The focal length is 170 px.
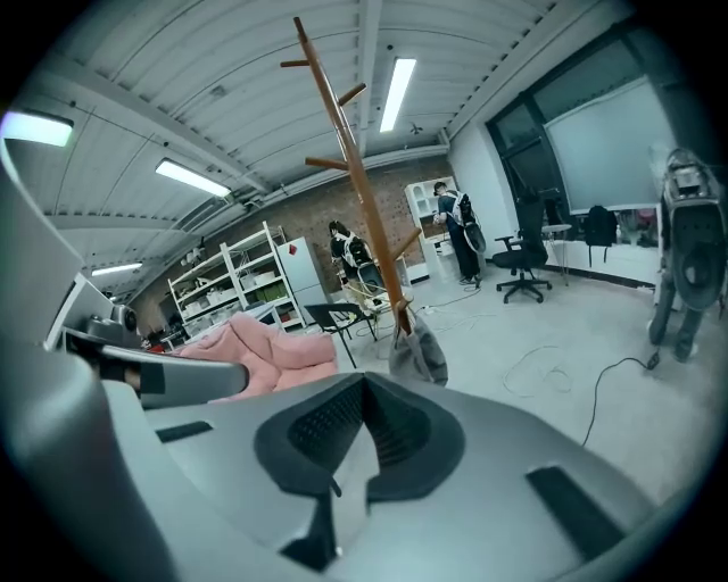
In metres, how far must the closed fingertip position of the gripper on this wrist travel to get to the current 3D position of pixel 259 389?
0.977

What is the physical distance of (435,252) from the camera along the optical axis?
8.994 feet

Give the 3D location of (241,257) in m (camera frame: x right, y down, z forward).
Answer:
(-2.515, -0.625, 3.042)

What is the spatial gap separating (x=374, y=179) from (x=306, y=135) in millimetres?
1491

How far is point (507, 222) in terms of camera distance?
2.216 meters

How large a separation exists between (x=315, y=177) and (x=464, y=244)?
2655mm

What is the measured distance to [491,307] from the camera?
1.563m

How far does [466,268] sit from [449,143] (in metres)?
2.569

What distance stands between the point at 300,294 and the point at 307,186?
6.419 ft

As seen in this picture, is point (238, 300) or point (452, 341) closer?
point (452, 341)

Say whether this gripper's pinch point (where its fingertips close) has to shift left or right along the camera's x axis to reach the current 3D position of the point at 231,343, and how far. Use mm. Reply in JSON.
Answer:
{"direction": "left", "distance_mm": 764}

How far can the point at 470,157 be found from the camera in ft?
7.677

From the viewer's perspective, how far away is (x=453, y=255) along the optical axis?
8.616ft

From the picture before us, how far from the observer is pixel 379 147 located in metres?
2.660

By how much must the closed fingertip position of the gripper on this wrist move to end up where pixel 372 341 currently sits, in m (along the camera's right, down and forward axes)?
(0.085, 0.514, 1.665)

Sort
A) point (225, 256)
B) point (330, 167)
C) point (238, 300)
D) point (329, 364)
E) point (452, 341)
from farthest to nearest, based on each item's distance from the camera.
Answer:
1. point (238, 300)
2. point (225, 256)
3. point (452, 341)
4. point (329, 364)
5. point (330, 167)

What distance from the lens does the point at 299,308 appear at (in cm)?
280.1

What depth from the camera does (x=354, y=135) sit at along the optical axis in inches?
86.21

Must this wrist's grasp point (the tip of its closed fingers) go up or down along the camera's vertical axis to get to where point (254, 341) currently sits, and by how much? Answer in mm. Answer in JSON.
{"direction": "down", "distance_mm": 277}

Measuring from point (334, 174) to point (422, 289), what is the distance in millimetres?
2506

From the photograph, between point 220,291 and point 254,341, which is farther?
point 220,291

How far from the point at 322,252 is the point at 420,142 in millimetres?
2981

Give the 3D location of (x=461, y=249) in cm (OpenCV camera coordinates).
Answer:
(143.0, -57.6, 233.7)

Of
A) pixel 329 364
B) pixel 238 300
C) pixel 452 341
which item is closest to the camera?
pixel 329 364

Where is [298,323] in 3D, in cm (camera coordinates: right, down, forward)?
(-120.4, 64.0, 296.2)

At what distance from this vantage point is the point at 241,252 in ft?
9.847

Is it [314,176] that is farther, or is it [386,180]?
[386,180]
